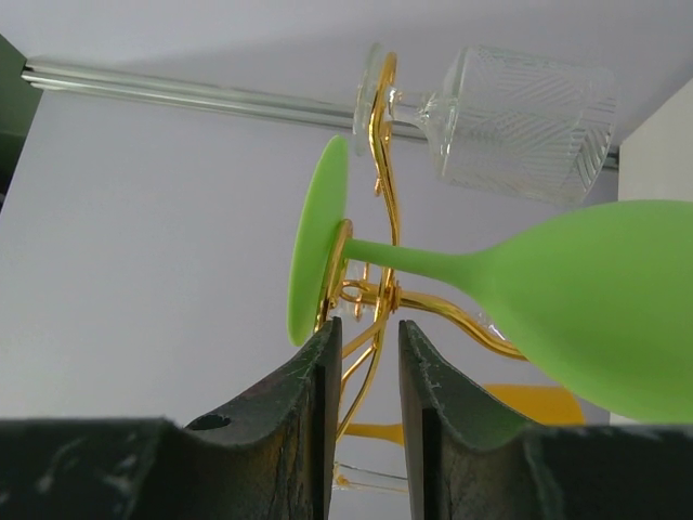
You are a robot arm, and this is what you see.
**For this image, determine the depth of the spot at pixel (239, 198).**
roughly 29.0 in

**depth check: the spot at pixel (409, 361) beyond the spot at pixel (378, 134)?**
no

**depth of the spot at pixel (77, 252)**
roughly 28.9 in

**So how far is the spot at pixel (409, 361) from the spot at pixel (296, 138)?**
roughly 27.0 in

**The spot at pixel (262, 150) or the spot at pixel (650, 122): which one is farther away from the camera?**
the spot at pixel (262, 150)

**What depth would a depth sensor at the camera report for the spot at pixel (296, 138)?**
roughly 29.7 in

